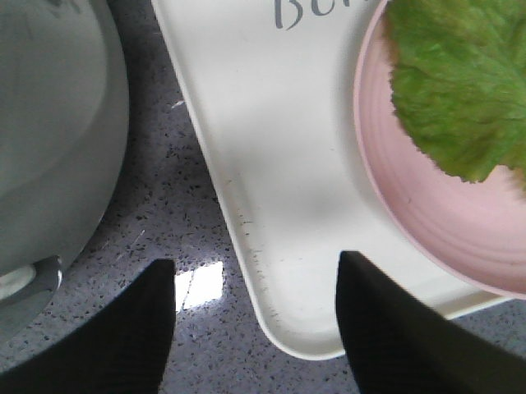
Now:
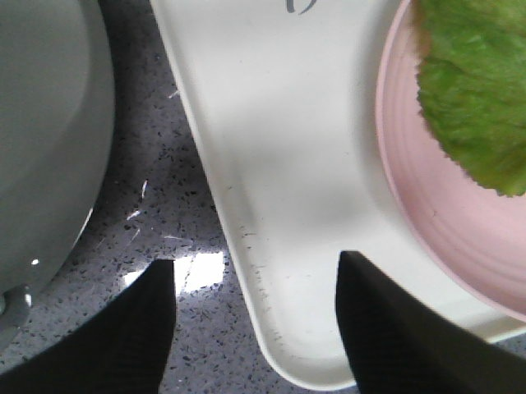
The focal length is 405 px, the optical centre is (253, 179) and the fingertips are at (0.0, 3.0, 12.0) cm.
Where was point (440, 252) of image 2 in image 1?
[417, 235]
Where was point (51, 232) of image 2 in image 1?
[72, 220]
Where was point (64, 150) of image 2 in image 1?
[84, 147]
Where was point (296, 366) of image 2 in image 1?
[291, 339]
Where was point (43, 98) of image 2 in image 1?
[66, 101]
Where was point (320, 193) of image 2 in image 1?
[309, 186]
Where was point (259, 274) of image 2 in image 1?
[257, 258]
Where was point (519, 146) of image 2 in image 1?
[480, 139]
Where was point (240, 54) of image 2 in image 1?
[236, 64]
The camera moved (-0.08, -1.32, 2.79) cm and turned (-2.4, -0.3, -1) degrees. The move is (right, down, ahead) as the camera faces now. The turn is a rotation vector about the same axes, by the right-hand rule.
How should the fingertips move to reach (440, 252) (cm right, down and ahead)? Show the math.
In image 1: (417, 235)
Lens distortion: small
With the camera's turn undone = (417, 235) rotated by (2.4, 0.3, 1) degrees = (418, 221)
Disparity in y = 221 - 252 = -31 px
Pixels from centre = 221 - 179 = 42 px
Depth = (focal length * move down - pixels from centre * move ahead) / disparity = (405 * (-1.32) - 42 * 2.79) / (-31) = (-534.6 - 117.18) / (-31) = -651.78 / (-31) = 21.0 cm
Right of the camera = (x - centre x) * depth / focal length = (440 - 253) * 21.0 / 405 = 9.7 cm
Down from the camera = (y - centre y) * depth / focal length = (252 - 179) * 21.0 / 405 = 3.8 cm
From the fingertips = (right, down, depth) - fingertips = (9.7, 3.8, 21.0) - (0.0, 3.0, 12.0) = (9.7, 0.8, 9.0) cm
If I closed now, would that point be between the fingertips? no
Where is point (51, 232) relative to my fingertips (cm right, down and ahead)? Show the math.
In image 1: (72, 220)
Lens distortion: small
With the camera's turn undone = (72, 220) rotated by (2.4, 0.3, 1) degrees = (75, 200)
Disparity in y = 200 - 232 = -32 px
Pixels from centre = 200 - 179 = 21 px
Depth = (focal length * move down - pixels from centre * move ahead) / disparity = (405 * (-1.32) - 21 * 2.79) / (-32) = (-534.6 - 58.59) / (-32) = -593.19 / (-32) = 18.5 cm
Right of the camera = (x - centre x) * depth / focal length = (51 - 253) * 18.5 / 405 = -9.2 cm
Down from the camera = (y - centre y) * depth / focal length = (232 - 179) * 18.5 / 405 = 2.4 cm
From the fingertips = (right, down, depth) - fingertips = (-9.2, 2.4, 18.5) - (0.0, 3.0, 12.0) = (-9.2, -0.6, 6.5) cm
If I closed now, would that point be between the fingertips? no
